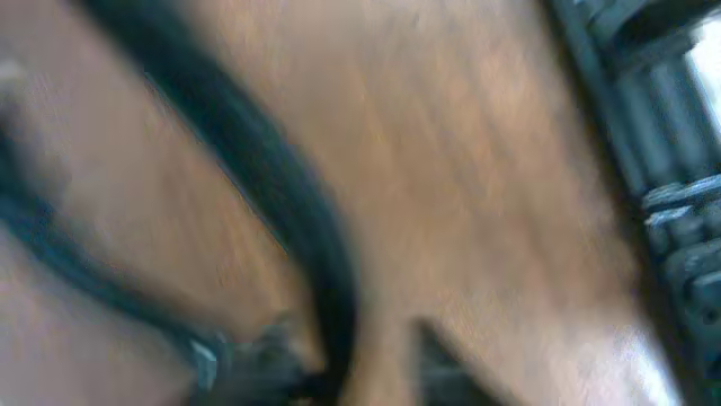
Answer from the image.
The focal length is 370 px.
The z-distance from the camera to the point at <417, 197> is 31.1 cm.
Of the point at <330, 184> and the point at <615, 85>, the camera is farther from the point at <330, 184>.
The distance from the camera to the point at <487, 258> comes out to 30.4 cm.
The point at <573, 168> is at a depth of 28.1 cm.
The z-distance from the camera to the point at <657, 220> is 25.4 cm.
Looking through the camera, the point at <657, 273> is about 25.7 cm away.
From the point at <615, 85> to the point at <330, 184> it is 22.6 cm.
